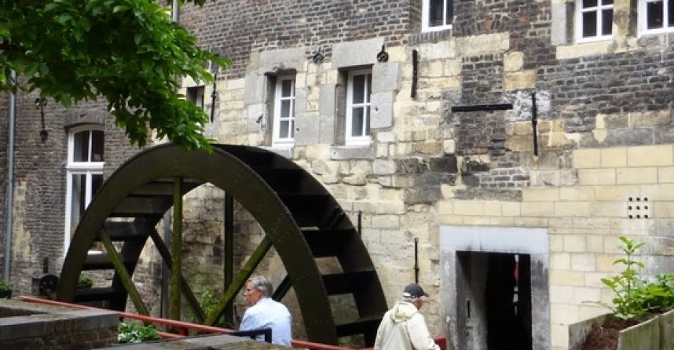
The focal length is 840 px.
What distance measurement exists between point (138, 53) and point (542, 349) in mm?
5235

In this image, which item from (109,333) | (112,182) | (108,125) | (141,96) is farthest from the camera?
(108,125)

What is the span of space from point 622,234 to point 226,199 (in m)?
4.94

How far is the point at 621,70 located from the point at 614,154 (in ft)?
2.64

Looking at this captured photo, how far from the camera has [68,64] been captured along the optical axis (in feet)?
16.8

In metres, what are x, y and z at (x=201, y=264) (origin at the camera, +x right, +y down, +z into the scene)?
(-1.86, 1.23, 11.74)

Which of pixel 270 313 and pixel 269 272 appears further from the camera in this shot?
pixel 269 272

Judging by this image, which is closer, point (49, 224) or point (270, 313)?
point (270, 313)

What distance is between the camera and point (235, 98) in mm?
11337

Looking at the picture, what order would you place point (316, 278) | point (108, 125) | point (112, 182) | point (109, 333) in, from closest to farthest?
point (109, 333)
point (316, 278)
point (112, 182)
point (108, 125)

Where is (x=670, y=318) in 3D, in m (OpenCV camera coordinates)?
(1.61, 0.69, 3.97)

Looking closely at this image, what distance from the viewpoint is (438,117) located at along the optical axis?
362 inches

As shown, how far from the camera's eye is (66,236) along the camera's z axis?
1399 centimetres

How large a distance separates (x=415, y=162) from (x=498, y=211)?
1.17 m

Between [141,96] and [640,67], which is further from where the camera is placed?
[640,67]

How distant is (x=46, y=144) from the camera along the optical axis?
14278 mm

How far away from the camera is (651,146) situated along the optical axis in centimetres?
762

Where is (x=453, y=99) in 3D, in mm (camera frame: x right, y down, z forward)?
(1265, -820, 9087)

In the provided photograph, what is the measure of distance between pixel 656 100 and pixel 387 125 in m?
3.07

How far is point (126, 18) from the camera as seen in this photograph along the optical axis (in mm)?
4762

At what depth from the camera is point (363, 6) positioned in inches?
392

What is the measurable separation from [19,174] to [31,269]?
1.65 m

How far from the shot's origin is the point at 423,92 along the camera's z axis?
367 inches
